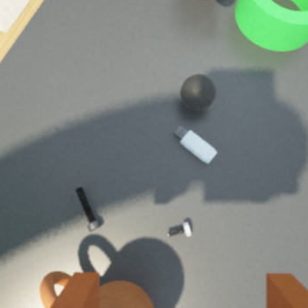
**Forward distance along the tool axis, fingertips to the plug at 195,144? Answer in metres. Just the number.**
0.150

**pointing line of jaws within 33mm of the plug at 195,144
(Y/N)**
N

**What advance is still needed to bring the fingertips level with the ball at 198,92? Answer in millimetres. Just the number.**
137

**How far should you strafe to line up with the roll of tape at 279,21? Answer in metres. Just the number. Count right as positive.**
+0.120

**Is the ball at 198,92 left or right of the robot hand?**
right

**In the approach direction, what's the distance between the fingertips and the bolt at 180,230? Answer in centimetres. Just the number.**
12.6

